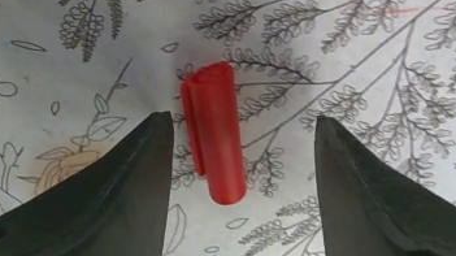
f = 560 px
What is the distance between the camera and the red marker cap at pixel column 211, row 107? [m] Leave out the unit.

0.143

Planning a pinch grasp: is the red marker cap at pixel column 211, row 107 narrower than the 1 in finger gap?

Yes

